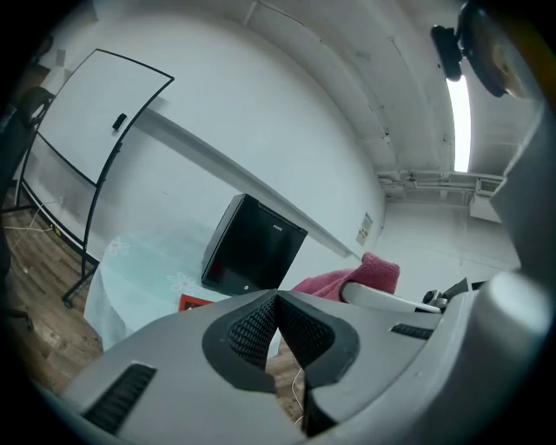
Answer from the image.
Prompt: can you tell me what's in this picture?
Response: a fisheye view over a gripper of a white-walled room, with a black boxy object on a cloth-covered table, a whiteboard and a pinkish-red towel.

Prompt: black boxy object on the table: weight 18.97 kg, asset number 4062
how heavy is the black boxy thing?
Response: 18.97 kg

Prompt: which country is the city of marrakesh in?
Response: marrakesh is in morocco.

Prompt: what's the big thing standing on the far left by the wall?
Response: a whiteboard on a stand

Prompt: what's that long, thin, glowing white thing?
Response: a ceiling light

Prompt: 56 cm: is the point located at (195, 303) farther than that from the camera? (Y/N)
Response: N

